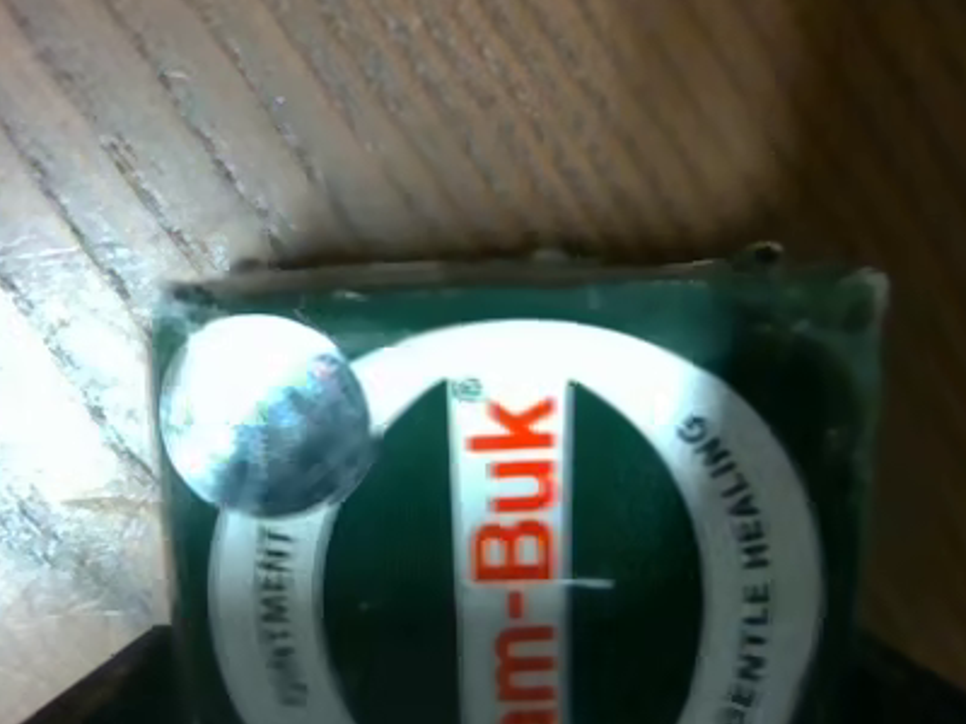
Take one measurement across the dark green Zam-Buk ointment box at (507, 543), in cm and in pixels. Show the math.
Physical span ~ 6.2 cm
Edges: (170, 543), (860, 543)
Span in the image = 860 - 170 = 690 px
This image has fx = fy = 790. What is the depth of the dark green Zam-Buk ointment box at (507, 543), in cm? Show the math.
Depth = focal length * physical span / span in the image = 790 * 6.2 / 690 = 7.1 cm
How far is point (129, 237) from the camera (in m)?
0.085
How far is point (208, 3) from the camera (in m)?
0.079
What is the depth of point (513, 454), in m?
0.067
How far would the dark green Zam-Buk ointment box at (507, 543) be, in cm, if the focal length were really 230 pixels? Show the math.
Depth = focal length * physical span / span in the image = 230 * 6.2 / 690 = 2.1 cm
